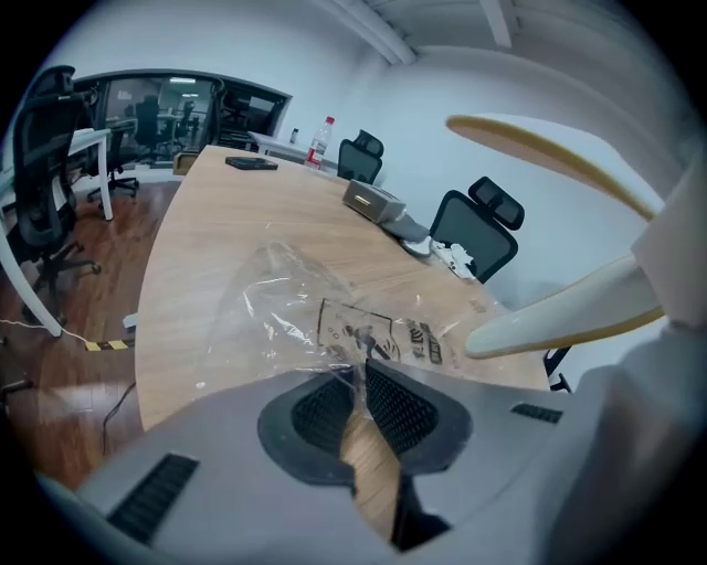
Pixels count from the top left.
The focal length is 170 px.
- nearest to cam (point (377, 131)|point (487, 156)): Point (487, 156)
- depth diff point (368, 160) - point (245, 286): 1.292m
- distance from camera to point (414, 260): 0.363m
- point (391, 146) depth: 1.539m
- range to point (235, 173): 0.284m
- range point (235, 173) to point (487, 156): 1.705m
